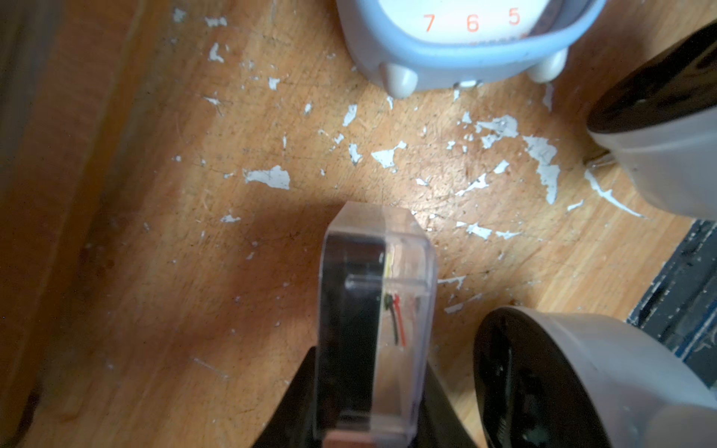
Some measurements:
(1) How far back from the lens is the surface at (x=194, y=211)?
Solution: 10.8 cm, roughly.
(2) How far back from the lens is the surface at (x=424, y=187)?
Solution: 12.2 cm, roughly.
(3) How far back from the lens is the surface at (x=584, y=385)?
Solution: 7.6 cm, roughly.
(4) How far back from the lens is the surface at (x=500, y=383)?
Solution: 11.7 cm, roughly.
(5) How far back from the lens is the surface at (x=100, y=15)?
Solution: 7.3 cm, roughly.
